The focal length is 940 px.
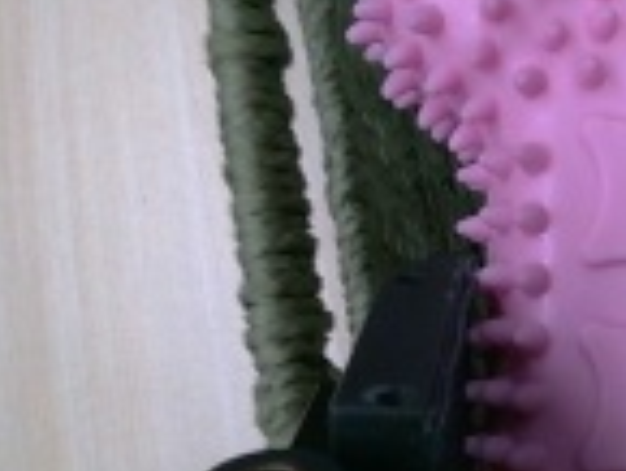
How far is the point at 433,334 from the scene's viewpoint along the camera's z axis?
8.0cm

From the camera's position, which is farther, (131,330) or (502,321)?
(131,330)

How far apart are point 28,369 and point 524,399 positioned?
8.73 inches

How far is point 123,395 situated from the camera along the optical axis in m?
0.27

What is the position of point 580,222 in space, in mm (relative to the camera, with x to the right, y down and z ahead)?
(24, -1, 83)

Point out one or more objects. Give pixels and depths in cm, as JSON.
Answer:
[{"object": "pink spiky bone-shaped toy", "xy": [615, 175], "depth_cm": 8.2}]

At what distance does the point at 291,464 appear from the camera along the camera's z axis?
0.07 metres

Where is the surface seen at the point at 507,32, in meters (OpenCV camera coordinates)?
(0.018, -0.019, 0.088)

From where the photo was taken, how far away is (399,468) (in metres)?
0.07

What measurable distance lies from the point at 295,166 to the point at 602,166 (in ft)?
0.21

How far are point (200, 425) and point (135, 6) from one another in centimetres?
12.3

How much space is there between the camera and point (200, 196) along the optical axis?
0.27 meters

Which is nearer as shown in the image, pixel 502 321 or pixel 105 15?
pixel 502 321

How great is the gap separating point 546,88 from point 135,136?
0.689 feet

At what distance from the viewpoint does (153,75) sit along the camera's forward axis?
0.29 m

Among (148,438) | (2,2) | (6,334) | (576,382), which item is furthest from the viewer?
(2,2)

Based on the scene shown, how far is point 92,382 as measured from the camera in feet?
0.90

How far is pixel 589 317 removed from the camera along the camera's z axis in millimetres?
82
